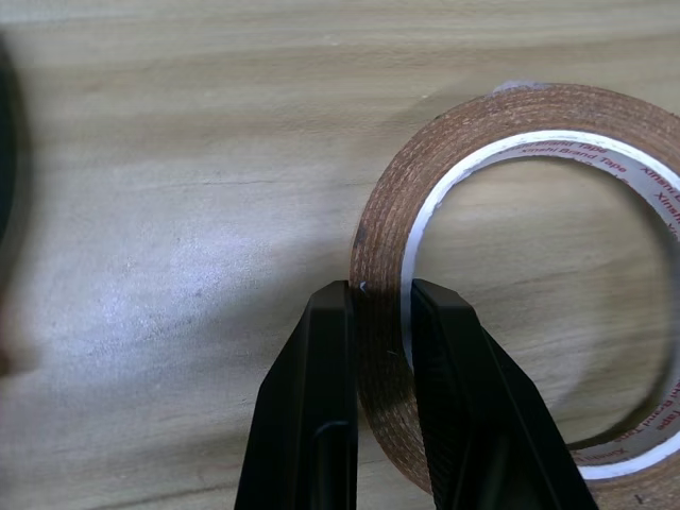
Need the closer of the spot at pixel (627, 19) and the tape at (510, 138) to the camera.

tape at (510, 138)

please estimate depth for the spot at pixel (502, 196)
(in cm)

11.0

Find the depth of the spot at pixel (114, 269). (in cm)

10.1

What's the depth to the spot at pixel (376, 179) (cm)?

10.9

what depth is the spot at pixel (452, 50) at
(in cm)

11.5

